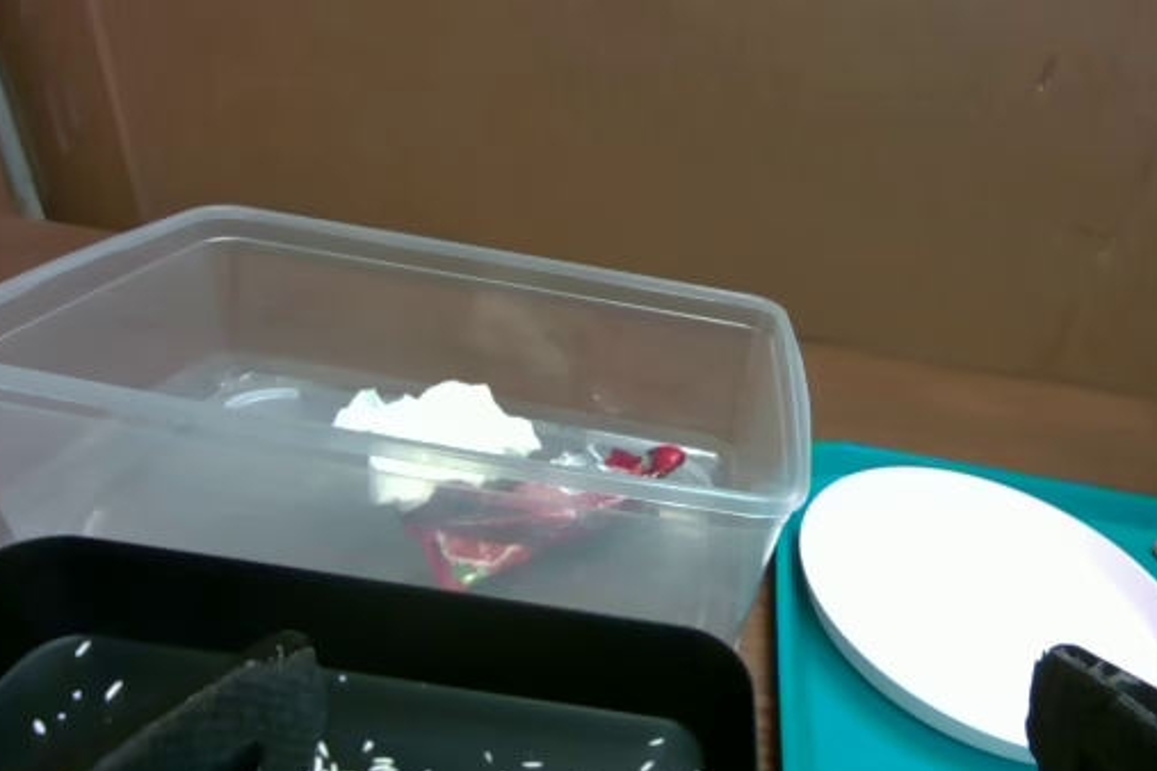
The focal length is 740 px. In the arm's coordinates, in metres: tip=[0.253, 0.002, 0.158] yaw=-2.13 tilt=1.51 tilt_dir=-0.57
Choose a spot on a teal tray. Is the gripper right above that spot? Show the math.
Teal tray: at (877, 767)
Spot straight below the gripper: below the picture
Offset right in the picture ≈ 0.104 m
Offset up in the picture ≈ 0.110 m
Picture right, in the arm's axes = (cos(yaw), sin(yaw)) = (cos(-2.13), sin(-2.13)) = (-0.531, -0.848)
Picture up, in the arm's axes = (-sin(yaw), cos(yaw)) = (0.848, -0.531)
Move = offset right · picture right + offset up · picture up = 0.104 · (-0.531, -0.848) + 0.110 · (0.848, -0.531) = (0.038, -0.147) m
Goal = tip + move = (0.253, 0.002) + (0.038, -0.147) = (0.291, -0.145) m
Distance to move = √(0.038² + (-0.147)²) = 0.152 m
Lined up (within 0.02 m)? 0.152 ≥ 0.02, so no
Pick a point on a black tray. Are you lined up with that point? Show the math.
Black tray: at (487, 685)
Spot straight below the gripper: below the picture
Offset right in the picture ≈ -0.045 m
Offset up in the picture ≈ 0.124 m
Picture right, in the arm's axes = (cos(yaw), sin(yaw)) = (cos(-2.13), sin(-2.13)) = (-0.531, -0.848)
Picture up, in the arm's axes = (-sin(yaw), cos(yaw)) = (0.848, -0.531)
Move = offset right · picture right + offset up · picture up = -0.045 · (-0.531, -0.848) + 0.124 · (0.848, -0.531) = (0.129, -0.028) m
Goal = tip + move = (0.253, 0.002) + (0.129, -0.028) = (0.382, -0.026) m
Distance to move = √(0.129² + (-0.028)²) = 0.132 m
Lined up (within 0.02 m)? 0.132 ≥ 0.02, so no
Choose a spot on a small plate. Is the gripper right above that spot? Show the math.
Small plate: at (964, 578)
Spot straight below the gripper: below the picture
Offset right in the picture ≈ 0.173 m
Offset up in the picture ≈ 0.219 m
Picture right, in the arm's axes = (cos(yaw), sin(yaw)) = (cos(-2.13), sin(-2.13)) = (-0.531, -0.848)
Picture up, in the arm's axes = (-sin(yaw), cos(yaw)) = (0.848, -0.531)
Move = offset right · picture right + offset up · picture up = 0.173 · (-0.531, -0.848) + 0.219 · (0.848, -0.531) = (0.094, -0.263) m
Goal = tip + move = (0.253, 0.002) + (0.094, -0.263) = (0.347, -0.261) m
Distance to move = √(0.094² + (-0.263)²) = 0.279 m
Lined up (within 0.02 m)? 0.279 ≥ 0.02, so no
